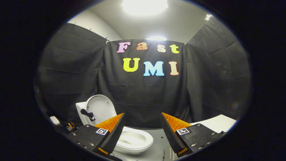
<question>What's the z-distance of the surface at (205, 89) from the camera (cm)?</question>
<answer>72.7cm</answer>
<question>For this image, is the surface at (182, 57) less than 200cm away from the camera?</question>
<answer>Yes</answer>
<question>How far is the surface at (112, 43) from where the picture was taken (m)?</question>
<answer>1.384m</answer>
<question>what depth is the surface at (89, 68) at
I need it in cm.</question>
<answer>104.2cm</answer>
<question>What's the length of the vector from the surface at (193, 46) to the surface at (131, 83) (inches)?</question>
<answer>58.6in</answer>
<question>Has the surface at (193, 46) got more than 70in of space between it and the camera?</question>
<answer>No</answer>
